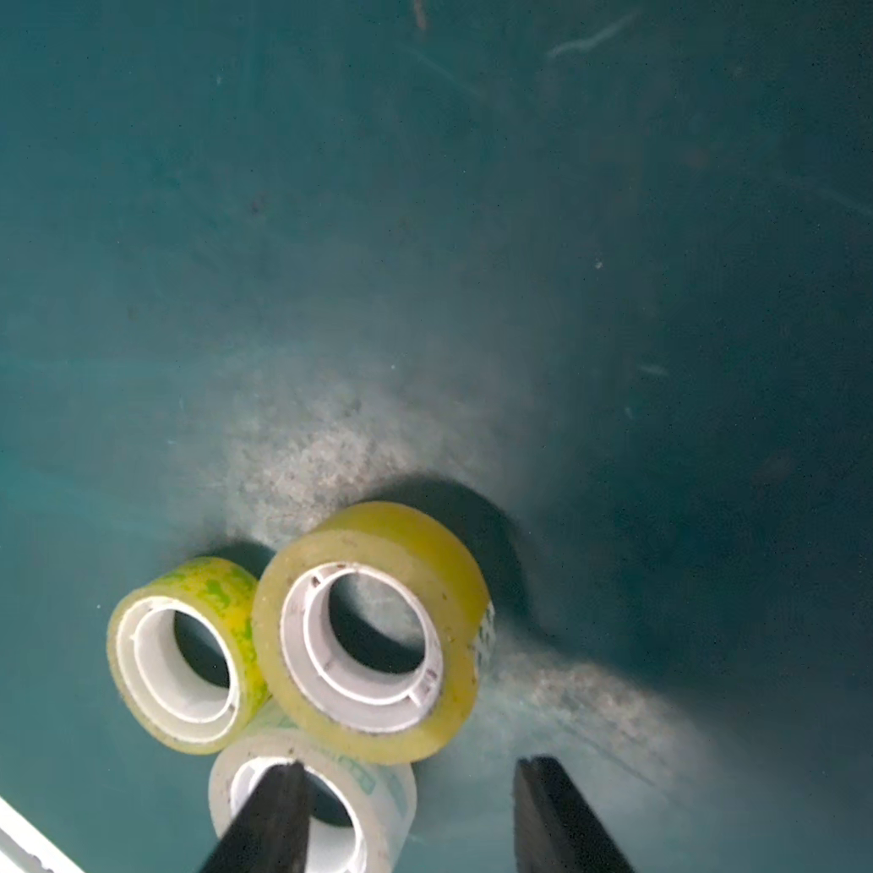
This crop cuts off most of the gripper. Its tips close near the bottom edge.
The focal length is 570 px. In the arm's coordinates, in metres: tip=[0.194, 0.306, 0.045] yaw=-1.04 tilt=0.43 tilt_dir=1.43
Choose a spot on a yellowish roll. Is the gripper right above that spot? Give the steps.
Yellowish roll: pixel (379, 716)
Spot straight below the gripper: (431, 744)
Error right in the image ≈ -0.012 m
Error up in the image ≈ 0.002 m
Image right, in the arm's axes = (cos(yaw), sin(yaw)) = (cos(-1.04), sin(-1.04)) = (0.506, -0.862)
Image up, in the arm's axes = (-sin(yaw), cos(yaw)) = (0.862, 0.506)
Move = error right * image right + error up * image up = -0.012 * (0.506, -0.862) + 0.002 * (0.862, 0.506) = (-0.004, 0.011) m
New position = tip + move = (0.194, 0.306) + (-0.004, 0.011) = (0.190, 0.317) m
Distance to move = sqrt((-0.004)^2 + 0.011^2) = 0.012 m
Lined up (within 0.02 m)? 0.012 < 0.02, so yes
